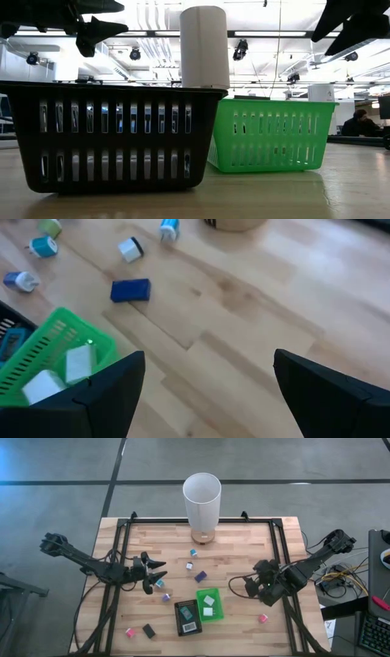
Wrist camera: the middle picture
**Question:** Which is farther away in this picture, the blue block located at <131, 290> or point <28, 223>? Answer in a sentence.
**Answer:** Of the blue block located at <131, 290> and point <28, 223>, the one farther from the camera is point <28, 223>.

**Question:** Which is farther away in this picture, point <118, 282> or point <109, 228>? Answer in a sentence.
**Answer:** Of point <118, 282> and point <109, 228>, the one farther from the camera is point <109, 228>.

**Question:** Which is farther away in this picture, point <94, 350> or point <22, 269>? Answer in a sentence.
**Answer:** Of point <94, 350> and point <22, 269>, the one farther from the camera is point <22, 269>.

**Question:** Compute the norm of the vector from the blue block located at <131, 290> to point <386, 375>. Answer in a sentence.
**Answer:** The actual distance between the blue block located at <131, 290> and point <386, 375> is close to 0.368 metres.

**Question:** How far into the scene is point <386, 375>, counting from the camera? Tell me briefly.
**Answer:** Measured from the camera, point <386, 375> is 0.263 metres away.

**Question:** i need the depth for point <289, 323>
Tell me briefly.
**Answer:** Point <289, 323> sits 0.304 metres from the camera.

